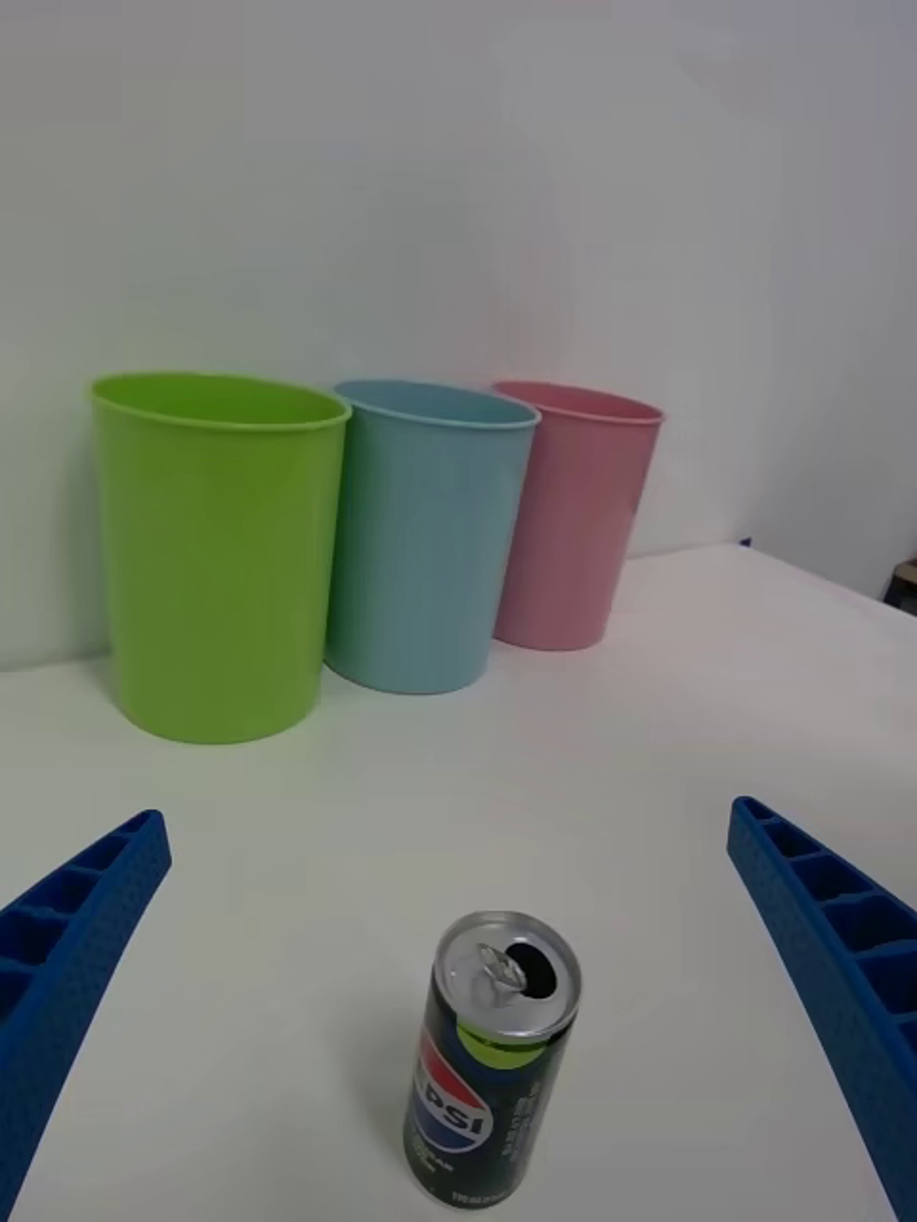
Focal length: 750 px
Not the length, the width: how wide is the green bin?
14.5 centimeters

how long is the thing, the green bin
26.9 centimeters

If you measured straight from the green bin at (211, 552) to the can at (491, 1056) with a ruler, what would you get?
32.1 centimeters

